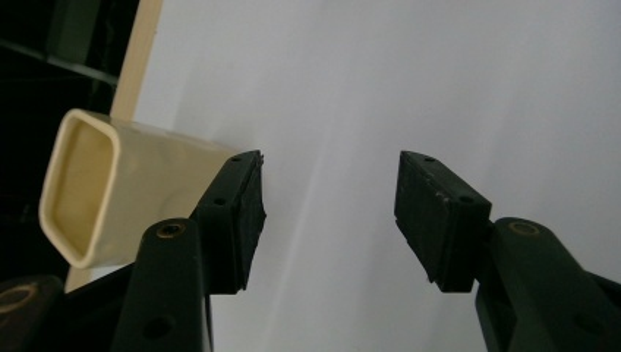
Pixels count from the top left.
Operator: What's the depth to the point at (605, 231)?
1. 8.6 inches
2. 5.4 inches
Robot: 2
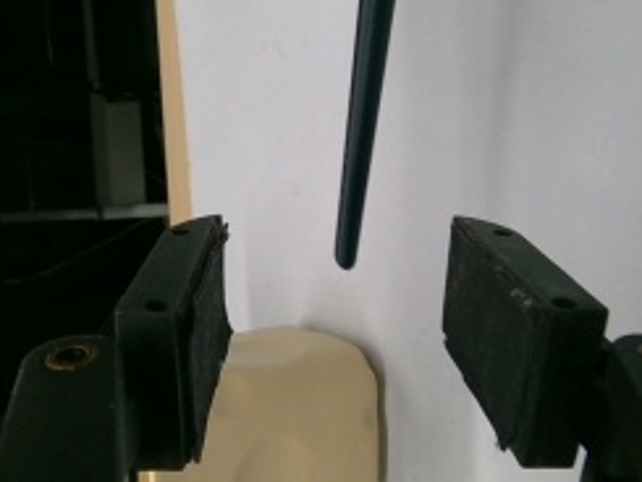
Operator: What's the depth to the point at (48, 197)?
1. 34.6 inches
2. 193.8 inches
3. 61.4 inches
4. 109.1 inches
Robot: 3
